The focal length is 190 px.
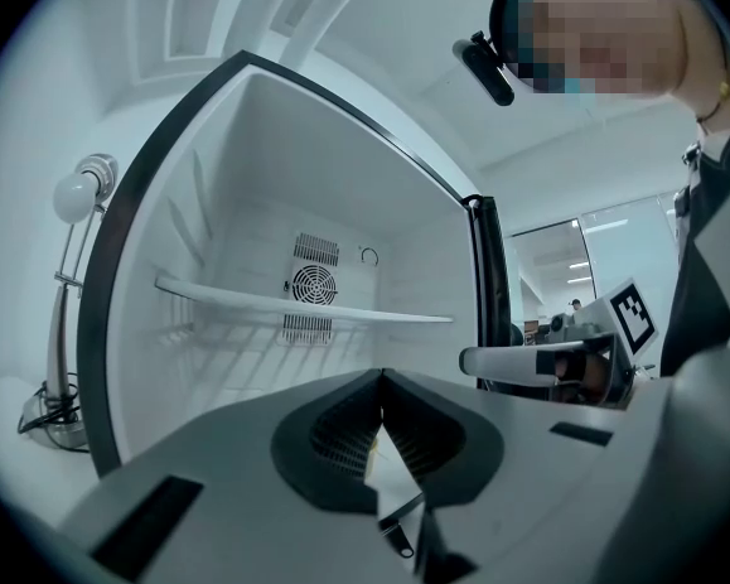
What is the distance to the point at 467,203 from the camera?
304 millimetres

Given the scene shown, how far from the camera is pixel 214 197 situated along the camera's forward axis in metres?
0.169

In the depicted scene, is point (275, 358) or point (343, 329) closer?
point (275, 358)

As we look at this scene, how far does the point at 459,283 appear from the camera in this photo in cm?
30.3

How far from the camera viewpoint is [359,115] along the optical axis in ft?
0.547

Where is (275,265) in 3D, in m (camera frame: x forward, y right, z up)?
(0.305, -0.152, 0.043)

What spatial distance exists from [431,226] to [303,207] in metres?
0.254

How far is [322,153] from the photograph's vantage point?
0.206 m

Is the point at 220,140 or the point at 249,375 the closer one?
the point at 220,140

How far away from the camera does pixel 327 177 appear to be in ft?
0.821

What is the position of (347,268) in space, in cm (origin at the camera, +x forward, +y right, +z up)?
(39.2, -3.7, 5.0)

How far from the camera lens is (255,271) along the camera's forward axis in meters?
0.284

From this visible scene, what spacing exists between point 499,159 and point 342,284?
315.7cm

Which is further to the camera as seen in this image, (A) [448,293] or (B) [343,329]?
(B) [343,329]

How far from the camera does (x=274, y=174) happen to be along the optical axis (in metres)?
0.239

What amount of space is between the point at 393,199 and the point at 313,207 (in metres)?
0.149

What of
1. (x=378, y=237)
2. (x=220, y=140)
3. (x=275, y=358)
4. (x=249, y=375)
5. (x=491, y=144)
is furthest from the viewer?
(x=491, y=144)

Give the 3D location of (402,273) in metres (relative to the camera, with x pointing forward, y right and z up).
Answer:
(0.401, 0.082, 0.041)

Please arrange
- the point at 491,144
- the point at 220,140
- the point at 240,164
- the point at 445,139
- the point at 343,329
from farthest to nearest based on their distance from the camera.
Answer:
the point at 491,144 → the point at 445,139 → the point at 343,329 → the point at 240,164 → the point at 220,140

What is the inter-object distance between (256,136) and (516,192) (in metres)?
3.003

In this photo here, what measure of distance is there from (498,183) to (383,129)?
117.65 inches

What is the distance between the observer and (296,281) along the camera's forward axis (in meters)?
0.324

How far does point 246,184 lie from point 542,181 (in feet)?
10.147
